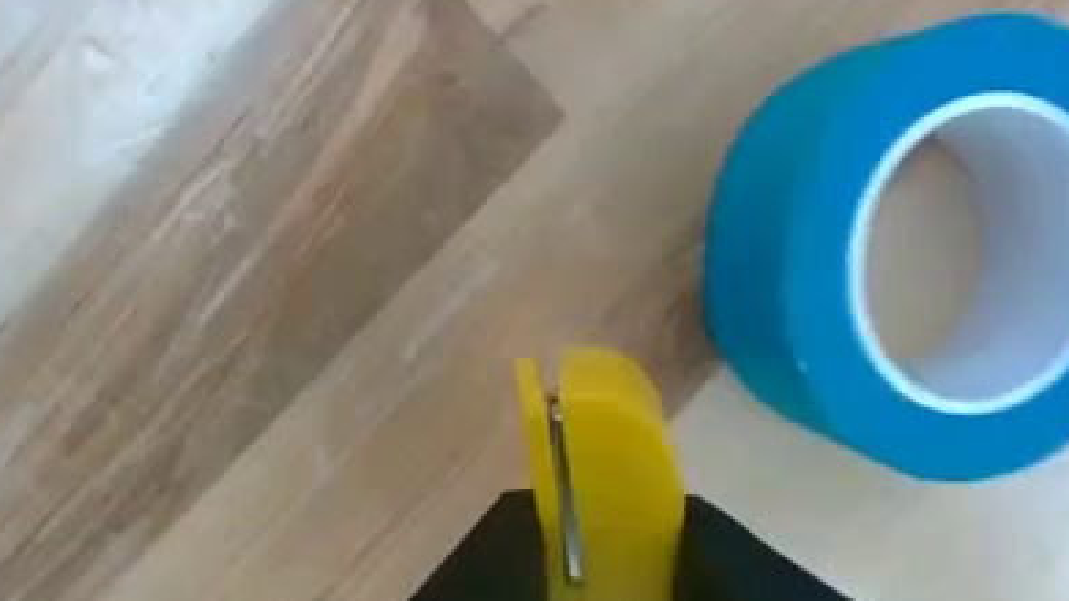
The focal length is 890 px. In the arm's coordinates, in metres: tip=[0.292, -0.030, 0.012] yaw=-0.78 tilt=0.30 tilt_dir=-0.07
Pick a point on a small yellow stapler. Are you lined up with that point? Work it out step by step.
Small yellow stapler: at (597, 512)
Going straight down, the gripper lands at: (618, 531)
Offset right in the picture ~ -0.006 m
Offset up in the picture ~ 0.006 m
Picture right, in the arm's axes = (cos(yaw), sin(yaw)) = (cos(-0.78), sin(-0.78)) = (0.711, -0.703)
Picture up, in the arm's axes = (-sin(yaw), cos(yaw)) = (0.703, 0.711)
Move = offset right * picture right + offset up * picture up = -0.006 * (0.711, -0.703) + 0.006 * (0.703, 0.711) = (0.000, 0.008) m
Goal = tip + move = (0.292, -0.030) + (0.000, 0.008) = (0.292, -0.022) m
Distance to move = sqrt(0.000**2 + 0.008**2) = 0.008 m
Lined up (within 0.02 m)? 0.008 < 0.02, so yes
